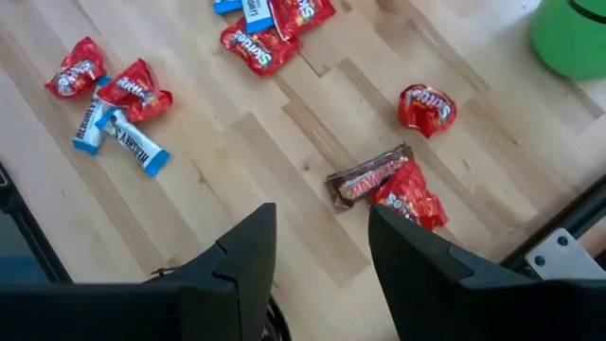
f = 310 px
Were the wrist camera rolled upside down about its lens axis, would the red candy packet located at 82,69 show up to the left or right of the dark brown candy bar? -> Right
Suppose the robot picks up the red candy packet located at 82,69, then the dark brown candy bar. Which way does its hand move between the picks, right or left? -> Right
